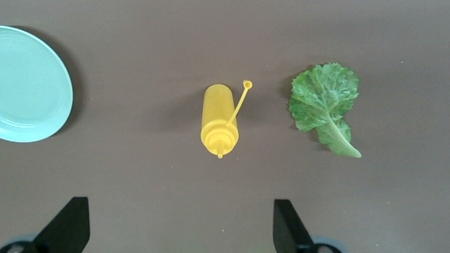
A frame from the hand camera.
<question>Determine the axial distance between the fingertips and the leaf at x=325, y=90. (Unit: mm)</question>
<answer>334mm or so.</answer>
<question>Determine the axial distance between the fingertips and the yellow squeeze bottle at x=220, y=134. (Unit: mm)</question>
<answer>217mm or so.</answer>
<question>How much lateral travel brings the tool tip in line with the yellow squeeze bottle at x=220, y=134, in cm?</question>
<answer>Approximately 3.2cm to the right.</answer>
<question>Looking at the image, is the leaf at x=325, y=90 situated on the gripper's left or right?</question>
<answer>Right, no doubt.</answer>
